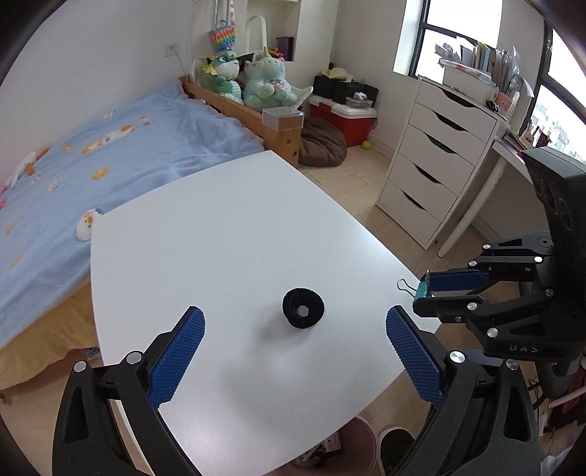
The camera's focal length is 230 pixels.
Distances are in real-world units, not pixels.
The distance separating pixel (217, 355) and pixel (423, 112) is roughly 94.4 cm.
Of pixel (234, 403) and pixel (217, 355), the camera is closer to pixel (234, 403).
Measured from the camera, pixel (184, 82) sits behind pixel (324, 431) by 74.9 cm.
